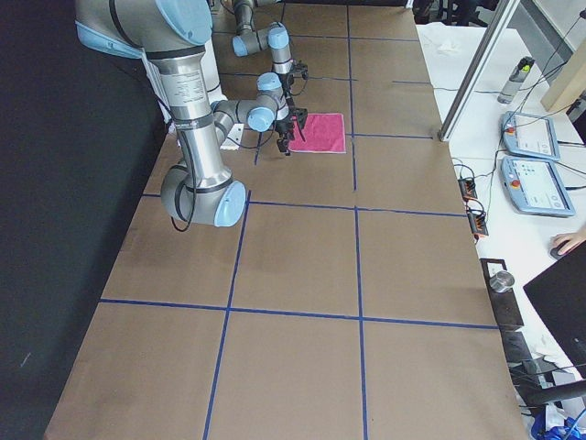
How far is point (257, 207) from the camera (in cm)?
123.8
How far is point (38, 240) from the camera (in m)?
0.880
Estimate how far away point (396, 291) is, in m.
1.054
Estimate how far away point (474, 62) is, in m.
1.174
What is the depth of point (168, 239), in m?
1.160
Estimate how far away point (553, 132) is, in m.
1.590
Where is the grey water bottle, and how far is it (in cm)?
(521, 71), 162.6 cm
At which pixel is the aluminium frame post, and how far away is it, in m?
(505, 14), 1.014 m
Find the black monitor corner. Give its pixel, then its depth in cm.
(558, 293), 87.9 cm
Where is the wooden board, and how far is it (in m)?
(569, 82), 1.595 m
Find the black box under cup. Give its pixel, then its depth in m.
(506, 312), 1.053 m
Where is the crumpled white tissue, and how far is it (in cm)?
(448, 46), 203.9 cm
